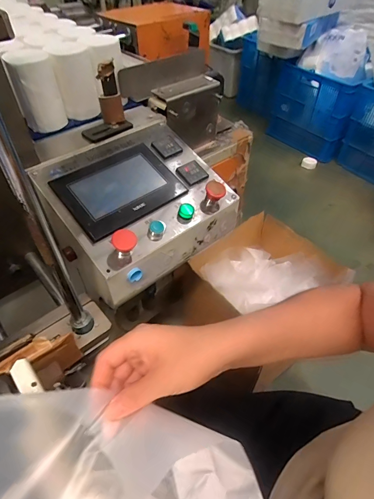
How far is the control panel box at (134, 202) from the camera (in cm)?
64.0
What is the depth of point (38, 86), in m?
0.595
